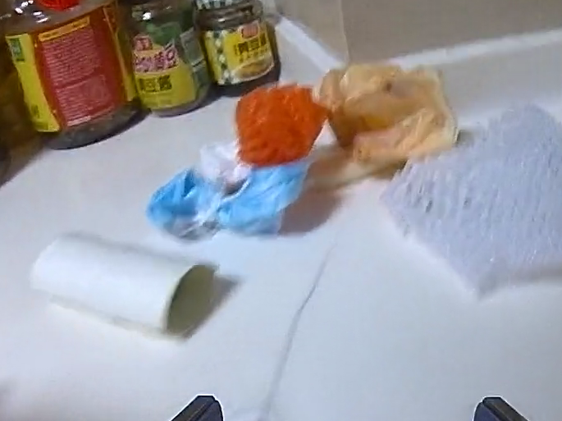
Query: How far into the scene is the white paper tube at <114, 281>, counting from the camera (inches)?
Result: 12.1 in
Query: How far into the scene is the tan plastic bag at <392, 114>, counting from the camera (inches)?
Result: 14.3 in
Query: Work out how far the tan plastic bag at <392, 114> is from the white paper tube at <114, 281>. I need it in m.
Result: 0.187 m
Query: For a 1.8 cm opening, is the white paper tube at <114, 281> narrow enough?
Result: no
